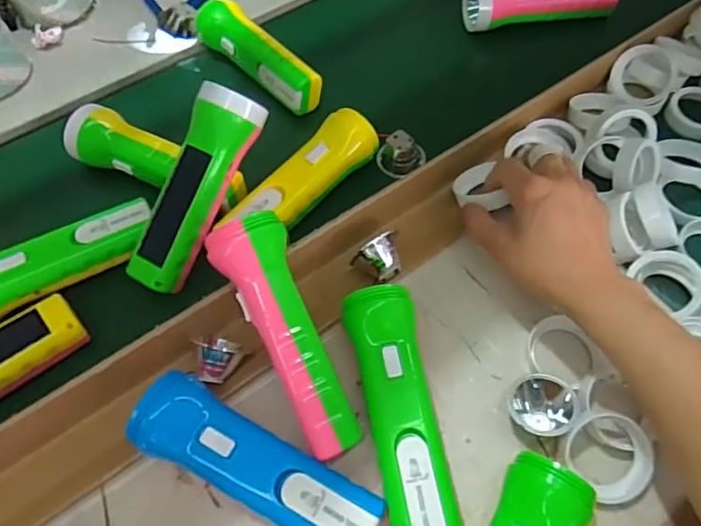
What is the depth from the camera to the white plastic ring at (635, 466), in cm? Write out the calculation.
Opposite edges: (579, 418), (643, 493)
True size across the view ≈ 6.2 cm
Apparent size = √((643 − 579)² + (493 − 418)²) = 99 px
Focal length ≈ 560 px
Depth = focal length × true size ÷ apparent size = 560 × 6.2 ÷ 99 = 35.1 cm
